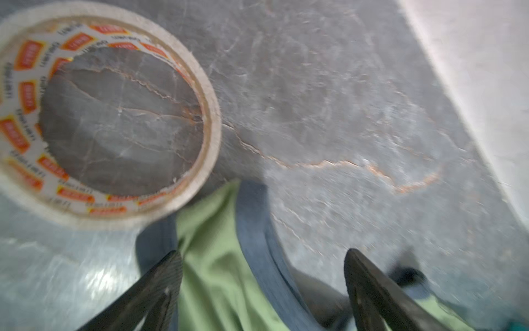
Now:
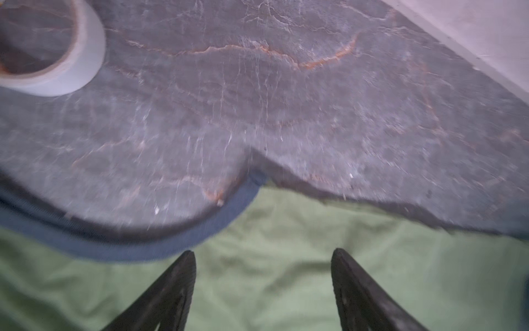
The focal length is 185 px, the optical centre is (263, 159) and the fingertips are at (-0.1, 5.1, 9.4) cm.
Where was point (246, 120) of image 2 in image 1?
[338, 244]
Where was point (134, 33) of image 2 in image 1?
[251, 134]
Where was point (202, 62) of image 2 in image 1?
[315, 177]
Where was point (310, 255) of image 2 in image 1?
out of view
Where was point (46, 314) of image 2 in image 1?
out of view
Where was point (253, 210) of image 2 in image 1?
out of view
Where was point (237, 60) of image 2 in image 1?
[346, 178]
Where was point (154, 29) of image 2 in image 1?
[275, 133]
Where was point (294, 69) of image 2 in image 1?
[390, 192]
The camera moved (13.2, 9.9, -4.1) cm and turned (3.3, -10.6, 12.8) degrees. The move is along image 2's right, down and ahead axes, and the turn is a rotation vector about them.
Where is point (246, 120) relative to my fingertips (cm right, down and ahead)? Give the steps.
Match in image 1: (338, 244)
Lens distortion: small
Corrected for the turn = (338, 244) rotated by (-3.3, 10.6, -12.8) degrees = (406, 242)
Parallax in x = 406 - 246 = 160 px
Pixels from centre = 406 - 263 = 143 px
Depth = (focal length · move right - pixels from centre · move ahead) / parallax = (185 · 13.2 - 143 · (-4.1)) / 160 = (2442 - (-586.3)) / 160 = 3028.3 / 160 = 18.9 cm
Right of the camera ≈ -1.8 cm
Down from the camera ≈ -3.7 cm
From the fingertips = (right, down, depth) - fingertips = (-1.8, -3.7, 18.9) - (-0.1, 5.1, 9.4) = (-1.7, -8.8, 9.5) cm
Between the fingers? no
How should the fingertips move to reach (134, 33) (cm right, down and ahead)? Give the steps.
Match in image 1: (251, 134)
Lens distortion: small
Corrected for the turn = (251, 134) rotated by (-3.3, 10.6, -12.8) degrees = (281, 144)
Parallax in x = 281 - 134 = 147 px
Pixels from centre = 281 - 263 = 18 px
Depth = (focal length · move right - pixels from centre · move ahead) / parallax = (185 · 13.2 - 18 · (-4.1)) / 147 = (2442 - (-73.8)) / 147 = 2515.8 / 147 = 17.1 cm
Right of the camera ≈ -12.0 cm
Down from the camera ≈ -10.8 cm
From the fingertips = (right, down, depth) - fingertips = (-12.0, -10.8, 17.1) - (-0.1, 5.1, 9.4) = (-11.9, -15.9, 7.7) cm
Between the fingers? no
